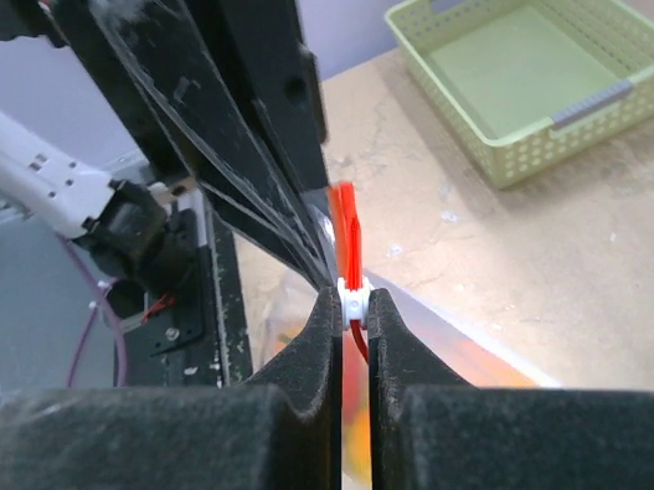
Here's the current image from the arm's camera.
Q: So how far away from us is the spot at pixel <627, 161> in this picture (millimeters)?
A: Around 477 millimeters.
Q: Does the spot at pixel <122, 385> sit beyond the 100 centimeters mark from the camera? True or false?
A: false
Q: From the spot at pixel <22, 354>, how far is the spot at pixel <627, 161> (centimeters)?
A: 74.3 centimeters or so.
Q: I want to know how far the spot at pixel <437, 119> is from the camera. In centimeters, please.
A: The depth is 60.6 centimeters.
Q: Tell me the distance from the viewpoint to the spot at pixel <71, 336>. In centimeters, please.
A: I'd say 62.0 centimeters.
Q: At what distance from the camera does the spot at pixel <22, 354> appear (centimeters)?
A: 63.5 centimeters, roughly.
